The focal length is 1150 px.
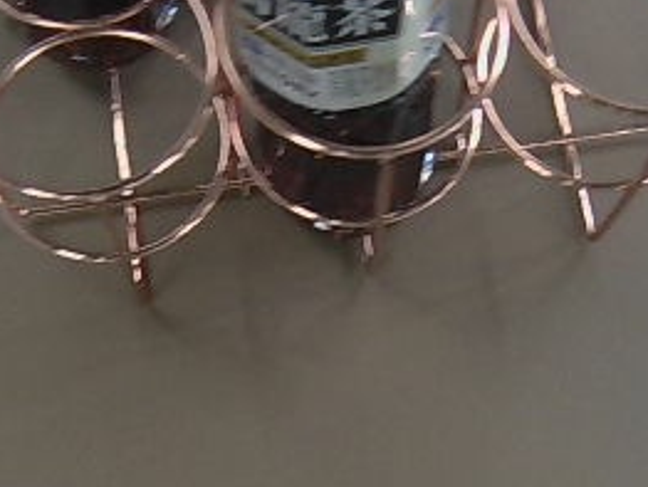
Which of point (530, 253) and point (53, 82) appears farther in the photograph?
point (53, 82)

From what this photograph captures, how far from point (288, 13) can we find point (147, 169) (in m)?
0.153

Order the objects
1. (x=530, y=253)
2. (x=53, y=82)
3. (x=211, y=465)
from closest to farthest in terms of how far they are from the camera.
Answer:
(x=211, y=465), (x=530, y=253), (x=53, y=82)

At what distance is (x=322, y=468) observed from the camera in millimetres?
452

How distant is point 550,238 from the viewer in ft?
1.603

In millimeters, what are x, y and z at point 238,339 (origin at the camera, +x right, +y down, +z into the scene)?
(-35, 40, 472)

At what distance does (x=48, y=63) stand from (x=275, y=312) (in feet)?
0.511

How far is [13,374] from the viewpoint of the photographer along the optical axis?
18.36 inches

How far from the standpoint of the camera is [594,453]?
456mm

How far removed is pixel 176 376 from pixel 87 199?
0.082 metres

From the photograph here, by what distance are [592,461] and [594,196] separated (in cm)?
11.3

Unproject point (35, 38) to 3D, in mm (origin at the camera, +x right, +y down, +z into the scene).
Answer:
(-128, -91, 526)

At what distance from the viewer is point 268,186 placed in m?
0.471

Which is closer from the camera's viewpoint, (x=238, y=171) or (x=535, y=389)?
(x=535, y=389)

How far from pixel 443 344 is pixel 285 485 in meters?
0.087

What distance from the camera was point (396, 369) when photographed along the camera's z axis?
467mm

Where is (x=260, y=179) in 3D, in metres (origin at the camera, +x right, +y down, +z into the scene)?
(-0.025, -0.025, 0.469)

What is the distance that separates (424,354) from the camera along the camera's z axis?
0.470m

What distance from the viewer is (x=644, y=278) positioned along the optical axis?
19.00 inches

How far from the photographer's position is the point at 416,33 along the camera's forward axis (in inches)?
15.33

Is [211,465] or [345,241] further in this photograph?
[345,241]

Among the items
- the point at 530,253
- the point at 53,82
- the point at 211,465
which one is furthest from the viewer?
the point at 53,82

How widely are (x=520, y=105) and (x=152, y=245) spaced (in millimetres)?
173
